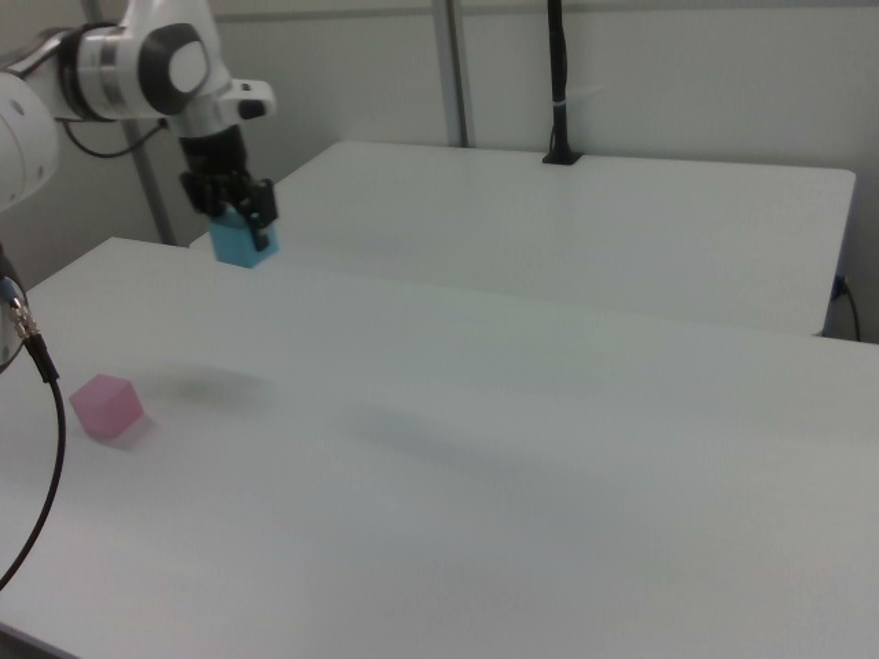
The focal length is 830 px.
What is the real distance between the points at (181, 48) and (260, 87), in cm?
15.4
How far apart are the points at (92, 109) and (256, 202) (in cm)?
22.5
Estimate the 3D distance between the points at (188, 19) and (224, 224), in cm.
29.7
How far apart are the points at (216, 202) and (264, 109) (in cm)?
16.2
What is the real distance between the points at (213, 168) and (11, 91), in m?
0.36
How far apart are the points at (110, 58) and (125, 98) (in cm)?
4.1
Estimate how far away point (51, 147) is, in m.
0.70
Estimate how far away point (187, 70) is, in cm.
89.1
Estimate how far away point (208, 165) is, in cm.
102.4
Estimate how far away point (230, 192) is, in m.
1.06
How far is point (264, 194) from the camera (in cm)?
105.1
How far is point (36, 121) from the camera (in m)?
0.68
